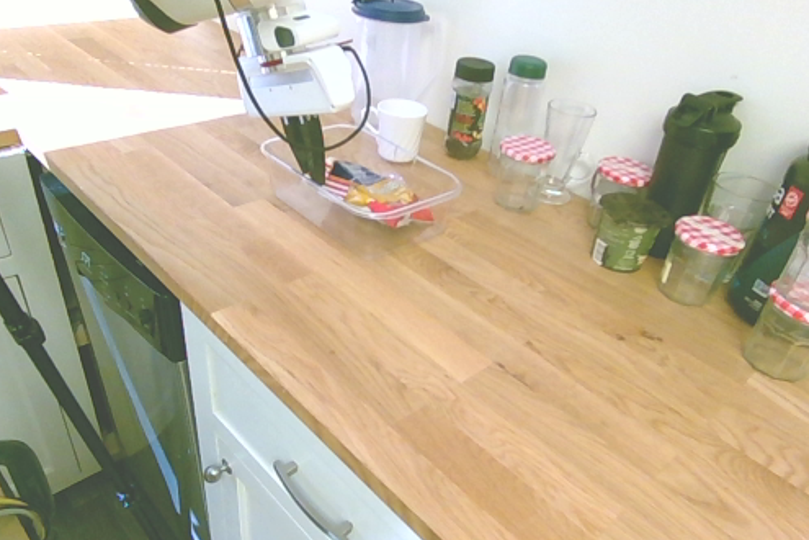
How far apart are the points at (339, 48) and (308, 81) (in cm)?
5.3
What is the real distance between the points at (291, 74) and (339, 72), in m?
0.072
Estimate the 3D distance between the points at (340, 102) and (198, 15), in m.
0.178
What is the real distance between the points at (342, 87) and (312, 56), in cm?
4.8
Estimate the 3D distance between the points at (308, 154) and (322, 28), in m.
0.164
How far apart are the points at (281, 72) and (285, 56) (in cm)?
4.2
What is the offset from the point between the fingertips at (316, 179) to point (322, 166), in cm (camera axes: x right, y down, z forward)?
1.0, -1.5, -1.1
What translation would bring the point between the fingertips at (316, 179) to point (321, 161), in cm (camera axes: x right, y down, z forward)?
0.9, -2.1, -1.6
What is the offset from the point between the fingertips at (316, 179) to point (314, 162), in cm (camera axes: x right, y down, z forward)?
0.1, -1.7, -2.4
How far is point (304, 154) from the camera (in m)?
0.847
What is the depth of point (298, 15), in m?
0.750
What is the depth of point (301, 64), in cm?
75.6
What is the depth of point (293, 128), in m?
0.838
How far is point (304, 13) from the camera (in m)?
0.758
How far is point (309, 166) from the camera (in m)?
0.851
